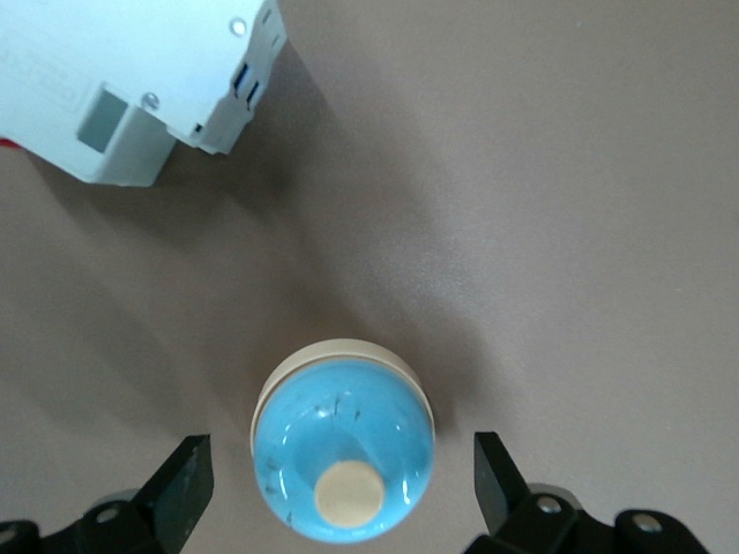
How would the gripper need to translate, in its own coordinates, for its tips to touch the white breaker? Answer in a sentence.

I can touch the white breaker with my fingertips by moving 5.3 centimetres to the left, 11.3 centimetres up and 4.3 centimetres back.

